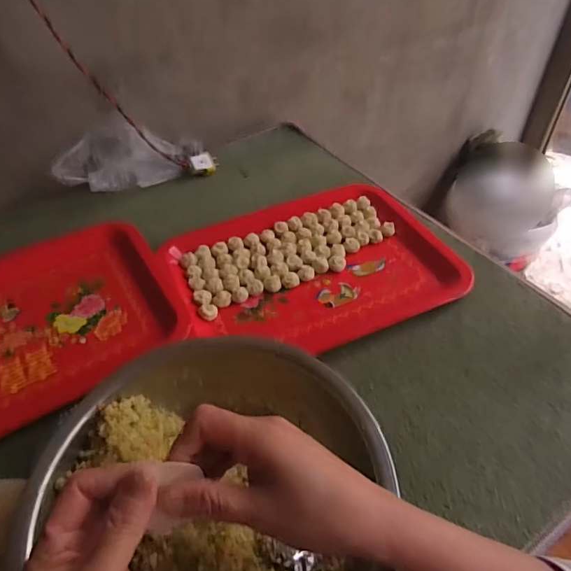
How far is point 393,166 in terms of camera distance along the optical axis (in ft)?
3.979

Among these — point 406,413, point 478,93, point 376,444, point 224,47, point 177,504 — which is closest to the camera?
point 177,504

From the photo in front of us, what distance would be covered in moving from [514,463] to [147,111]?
0.726 m

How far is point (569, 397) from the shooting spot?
1.522ft

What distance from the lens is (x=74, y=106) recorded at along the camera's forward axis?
66.6 centimetres

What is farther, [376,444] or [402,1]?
[402,1]

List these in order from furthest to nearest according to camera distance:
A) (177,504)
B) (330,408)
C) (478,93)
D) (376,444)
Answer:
(478,93) > (330,408) > (376,444) > (177,504)

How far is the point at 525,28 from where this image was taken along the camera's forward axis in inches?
46.60

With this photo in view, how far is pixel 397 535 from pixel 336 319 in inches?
12.26

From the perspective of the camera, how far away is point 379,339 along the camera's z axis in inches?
20.81

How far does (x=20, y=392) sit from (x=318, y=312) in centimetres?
34.9

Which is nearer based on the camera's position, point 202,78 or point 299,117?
point 202,78

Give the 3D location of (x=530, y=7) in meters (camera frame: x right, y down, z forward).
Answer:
(0.655, -0.745, 1.153)

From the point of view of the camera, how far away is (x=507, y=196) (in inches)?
47.06

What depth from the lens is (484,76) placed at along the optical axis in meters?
1.194

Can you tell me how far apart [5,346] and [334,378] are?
1.302 feet

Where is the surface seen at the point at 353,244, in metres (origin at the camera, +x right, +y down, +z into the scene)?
(0.096, -0.059, 0.629)

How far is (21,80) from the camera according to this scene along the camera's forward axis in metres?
0.621

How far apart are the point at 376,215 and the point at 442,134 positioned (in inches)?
28.75

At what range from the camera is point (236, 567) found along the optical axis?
313 mm

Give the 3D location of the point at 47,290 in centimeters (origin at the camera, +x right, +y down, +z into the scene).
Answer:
(-31.3, 0.5, 58.7)

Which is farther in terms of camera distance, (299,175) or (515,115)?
(515,115)

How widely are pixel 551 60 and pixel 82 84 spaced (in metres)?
1.336
